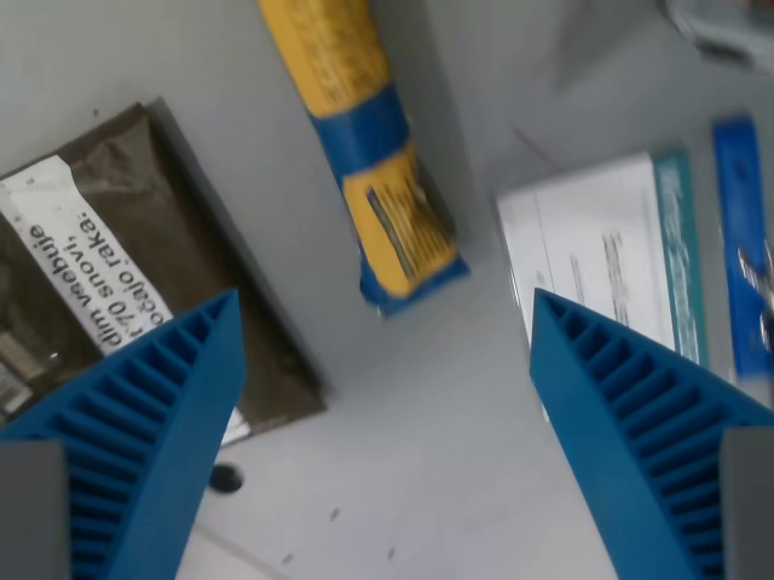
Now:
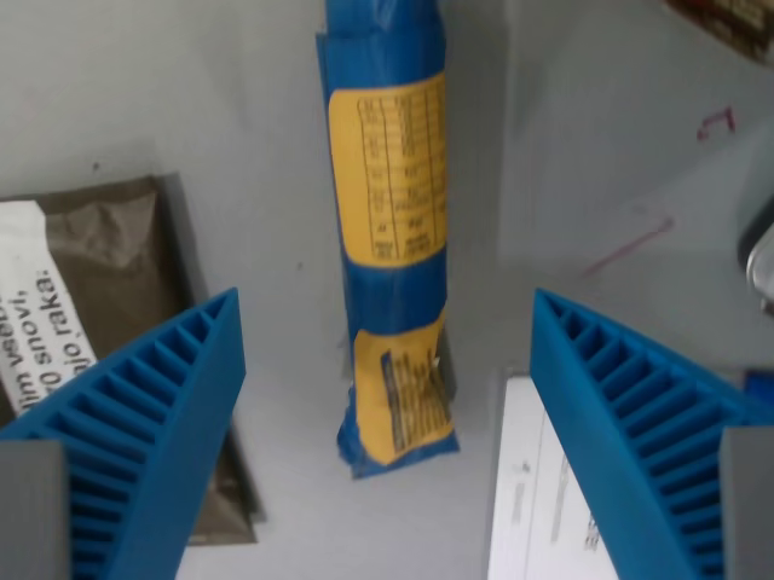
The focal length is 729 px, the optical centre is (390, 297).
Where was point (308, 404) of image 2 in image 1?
[333, 273]
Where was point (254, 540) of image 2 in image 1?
[324, 407]
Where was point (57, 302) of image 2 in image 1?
[101, 238]
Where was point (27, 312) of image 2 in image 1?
[80, 254]
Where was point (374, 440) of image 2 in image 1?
[388, 277]
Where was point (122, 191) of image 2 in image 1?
[120, 123]
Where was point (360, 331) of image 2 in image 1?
[343, 178]
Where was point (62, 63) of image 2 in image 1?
[42, 31]
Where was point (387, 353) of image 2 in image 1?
[371, 190]
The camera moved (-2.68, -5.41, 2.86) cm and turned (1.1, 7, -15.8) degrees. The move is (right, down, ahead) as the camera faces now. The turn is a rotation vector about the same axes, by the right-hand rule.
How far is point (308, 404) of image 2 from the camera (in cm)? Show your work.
In image 1: (333, 273)
Lens distortion: small
Corrected for the turn = (333, 273) rotated by (-1.1, -7, 15.8) degrees = (250, 259)
Parallax in y = 259 - 404 = -145 px
Pixels from centre = 259 - 297 = -38 px
Depth = (focal length * move down - pixels from centre * move ahead) / parallax = (729 * (-5.41) - (-38) * 2.86) / (-145) = (-3943.89 - (-108.68)) / (-145) = -3835.21 / (-145) = 26.4 cm
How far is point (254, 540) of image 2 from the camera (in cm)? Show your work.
In image 1: (324, 407)
Lens distortion: small
Corrected for the turn = (324, 407) rotated by (-1.1, -7, 15.8) degrees = (203, 389)
Parallax in y = 389 - 540 = -151 px
Pixels from centre = 389 - 297 = 92 px
Depth = (focal length * move down - pixels from centre * move ahead) / parallax = (729 * (-5.41) - 92 * 2.86) / (-151) = (-3943.89 - 263.12) / (-151) = -4207.01 / (-151) = 27.9 cm
